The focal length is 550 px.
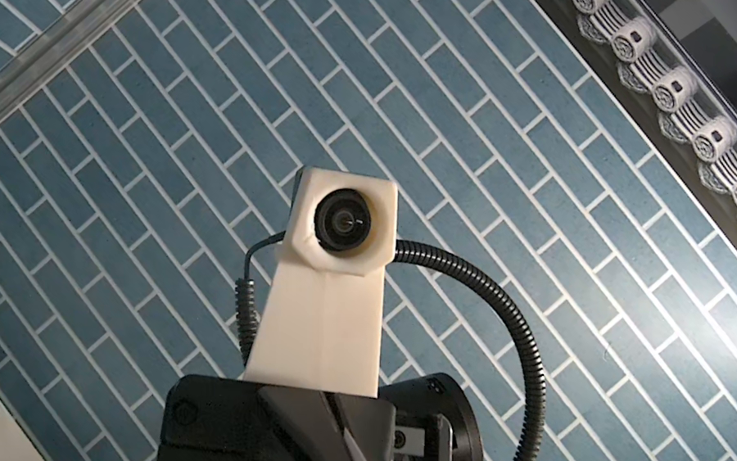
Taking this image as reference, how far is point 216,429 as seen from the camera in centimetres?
16.1

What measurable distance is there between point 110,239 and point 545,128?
0.555 m

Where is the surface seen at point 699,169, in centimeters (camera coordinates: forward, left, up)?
(71.4, -39.7, 6.8)

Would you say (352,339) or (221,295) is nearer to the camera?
(352,339)

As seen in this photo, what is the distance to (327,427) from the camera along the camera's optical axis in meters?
0.147

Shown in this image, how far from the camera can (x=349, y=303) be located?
0.561ft

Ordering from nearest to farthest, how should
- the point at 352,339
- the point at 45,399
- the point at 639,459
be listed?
the point at 352,339 < the point at 45,399 < the point at 639,459

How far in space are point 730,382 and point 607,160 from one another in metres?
0.288

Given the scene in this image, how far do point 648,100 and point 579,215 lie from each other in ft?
0.526

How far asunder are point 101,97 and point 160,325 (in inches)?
11.02

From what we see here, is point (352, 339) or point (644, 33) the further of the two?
point (644, 33)

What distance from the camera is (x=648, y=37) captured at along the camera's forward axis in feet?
2.359

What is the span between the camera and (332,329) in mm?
168

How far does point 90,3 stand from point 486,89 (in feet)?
1.643

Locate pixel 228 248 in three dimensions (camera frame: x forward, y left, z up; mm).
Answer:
(674, 178, -23)

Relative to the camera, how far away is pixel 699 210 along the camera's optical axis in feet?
2.345

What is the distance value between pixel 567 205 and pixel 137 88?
1.806ft

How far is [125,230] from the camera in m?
0.665

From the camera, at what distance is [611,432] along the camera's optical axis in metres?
0.689

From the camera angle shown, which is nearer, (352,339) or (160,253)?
(352,339)

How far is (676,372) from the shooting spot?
2.296 feet

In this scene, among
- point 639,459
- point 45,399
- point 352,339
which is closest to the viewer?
point 352,339

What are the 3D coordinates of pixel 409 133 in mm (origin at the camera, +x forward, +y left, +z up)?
(691, -45, 110)
